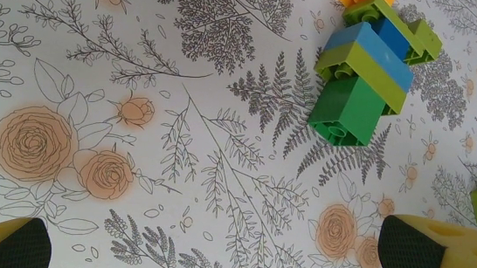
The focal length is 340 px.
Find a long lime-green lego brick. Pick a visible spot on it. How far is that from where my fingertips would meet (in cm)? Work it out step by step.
Where the fingertips would meet: at (213, 232), depth: about 9.4 cm
Long lime-green lego brick: at (349, 54), depth: about 23.5 cm
Ahead = object depth - fingertip depth = 23.5 - 9.4 = 14.1 cm
Right of the fingertips: about 9.7 cm
Down from the fingertips: about -7.1 cm
Straight-line distance = sqrt(ahead^2 + right^2 + down^2) = sqrt(14.1^2 + 9.7^2 + (-7.1)^2) = 18.5 cm
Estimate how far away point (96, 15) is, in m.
0.20
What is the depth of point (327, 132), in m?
0.26
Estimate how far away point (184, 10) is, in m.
0.22
